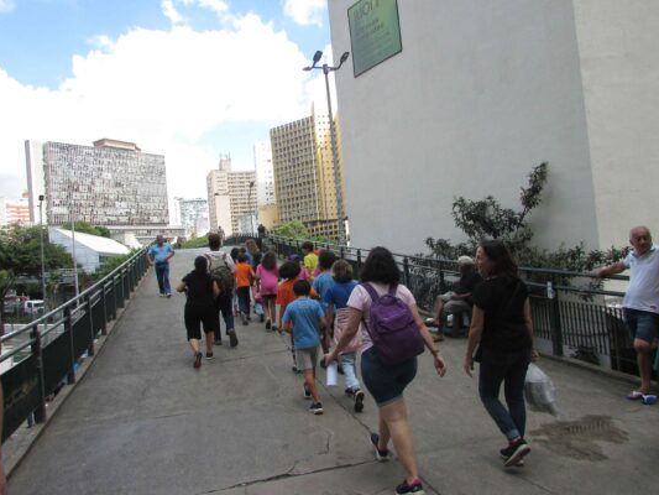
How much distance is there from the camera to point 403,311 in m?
3.98

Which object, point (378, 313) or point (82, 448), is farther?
point (82, 448)

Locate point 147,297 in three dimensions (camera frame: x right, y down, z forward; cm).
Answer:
(-523, 144, 1638)

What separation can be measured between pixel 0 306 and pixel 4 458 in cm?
4835

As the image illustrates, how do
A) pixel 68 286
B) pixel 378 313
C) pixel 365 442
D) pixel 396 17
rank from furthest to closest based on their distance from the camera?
1. pixel 68 286
2. pixel 396 17
3. pixel 365 442
4. pixel 378 313

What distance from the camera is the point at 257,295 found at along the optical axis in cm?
1112

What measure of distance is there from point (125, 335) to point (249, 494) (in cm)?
788

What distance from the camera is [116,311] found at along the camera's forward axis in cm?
1346

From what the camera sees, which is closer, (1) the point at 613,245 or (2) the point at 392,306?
(2) the point at 392,306

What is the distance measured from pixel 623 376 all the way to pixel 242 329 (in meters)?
6.76

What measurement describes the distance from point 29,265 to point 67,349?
56689mm

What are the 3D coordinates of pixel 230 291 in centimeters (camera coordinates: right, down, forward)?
(-171, 76, 987)

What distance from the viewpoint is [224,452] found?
200 inches

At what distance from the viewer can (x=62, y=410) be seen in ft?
22.5

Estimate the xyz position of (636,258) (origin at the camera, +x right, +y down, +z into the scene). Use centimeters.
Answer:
(312, 11, 580)

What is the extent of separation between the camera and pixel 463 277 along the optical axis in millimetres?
8987

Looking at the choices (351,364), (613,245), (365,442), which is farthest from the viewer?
(613,245)

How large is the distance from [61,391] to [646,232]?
720 centimetres

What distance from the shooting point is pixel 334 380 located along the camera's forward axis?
597 cm

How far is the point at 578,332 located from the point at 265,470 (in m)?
5.07

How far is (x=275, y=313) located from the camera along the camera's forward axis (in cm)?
1121

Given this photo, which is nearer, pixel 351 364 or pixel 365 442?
pixel 365 442

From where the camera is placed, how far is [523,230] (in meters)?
13.0
